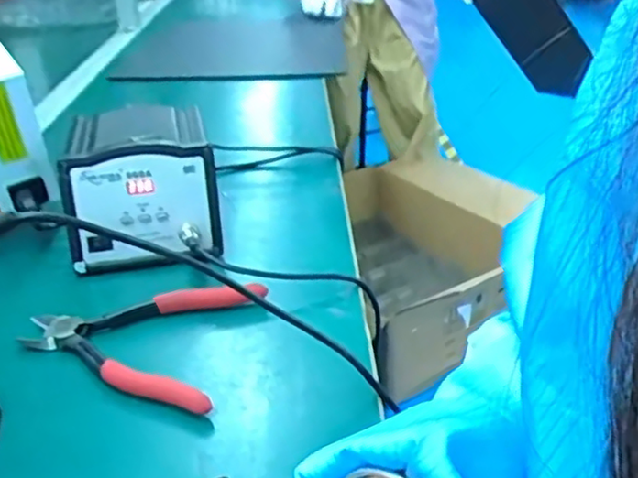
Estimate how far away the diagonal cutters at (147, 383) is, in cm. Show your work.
Edges: (17, 339), (213, 407)
Actual size ≈ 15.4 cm
Size in the image = √((213 - 17)² + (407 - 339)²) = 207 px
Focal length ≈ 680 px
Distance from the camera = focal length × actual size / size in the image = 680 × 15.4 / 207 = 50.6 cm
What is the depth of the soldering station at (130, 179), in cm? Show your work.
Edges: (139, 105), (139, 266)
Actual size ≈ 15.7 cm
Size in the image = 266 - 105 = 161 px
Distance from the camera = focal length × actual size / size in the image = 680 × 15.7 / 161 = 66.3 cm
